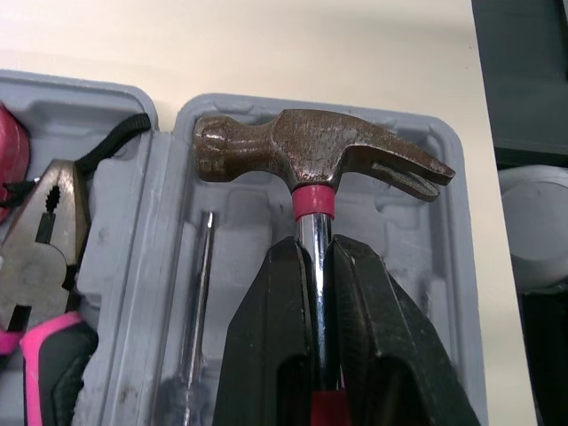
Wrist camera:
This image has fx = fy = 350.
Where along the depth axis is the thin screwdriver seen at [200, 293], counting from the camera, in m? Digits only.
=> 0.125
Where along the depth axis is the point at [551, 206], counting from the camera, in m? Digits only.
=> 0.230
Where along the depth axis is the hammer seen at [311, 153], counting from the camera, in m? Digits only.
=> 0.101
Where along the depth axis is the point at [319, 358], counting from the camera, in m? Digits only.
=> 0.079
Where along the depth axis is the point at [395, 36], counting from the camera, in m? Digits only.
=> 0.181
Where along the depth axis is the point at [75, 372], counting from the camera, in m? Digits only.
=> 0.113
